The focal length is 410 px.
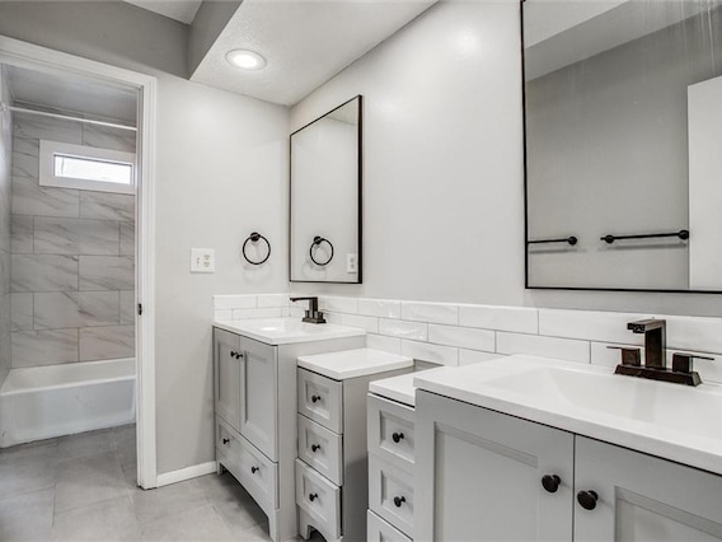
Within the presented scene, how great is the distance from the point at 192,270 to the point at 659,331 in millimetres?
2065

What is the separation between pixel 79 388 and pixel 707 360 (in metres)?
3.39

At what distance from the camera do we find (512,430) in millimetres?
816

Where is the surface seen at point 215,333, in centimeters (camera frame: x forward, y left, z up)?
(227, 81, -35)

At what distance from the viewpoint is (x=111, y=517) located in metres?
1.86

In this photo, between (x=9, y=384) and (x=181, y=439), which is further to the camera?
(x=9, y=384)

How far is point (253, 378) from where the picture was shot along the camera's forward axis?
185 cm

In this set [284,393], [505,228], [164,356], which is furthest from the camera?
[164,356]

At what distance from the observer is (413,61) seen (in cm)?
174

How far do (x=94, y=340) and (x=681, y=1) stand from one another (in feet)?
13.3

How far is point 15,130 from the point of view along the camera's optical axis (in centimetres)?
312

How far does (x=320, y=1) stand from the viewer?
1607mm

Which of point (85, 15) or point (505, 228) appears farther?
point (85, 15)

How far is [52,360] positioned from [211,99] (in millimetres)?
2491

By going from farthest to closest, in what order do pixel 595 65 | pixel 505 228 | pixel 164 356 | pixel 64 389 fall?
pixel 64 389 > pixel 164 356 > pixel 505 228 > pixel 595 65

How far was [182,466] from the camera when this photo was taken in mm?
2201

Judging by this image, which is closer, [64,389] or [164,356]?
[164,356]

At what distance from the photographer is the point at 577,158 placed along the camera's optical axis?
1.22 meters

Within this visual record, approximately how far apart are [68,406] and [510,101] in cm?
324

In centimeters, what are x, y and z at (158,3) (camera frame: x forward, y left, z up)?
(206, 102, 135)

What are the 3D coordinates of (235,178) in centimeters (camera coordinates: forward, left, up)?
(237, 73, 53)

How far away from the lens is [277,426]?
1.66 metres

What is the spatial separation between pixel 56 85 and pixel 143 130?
4.62 ft
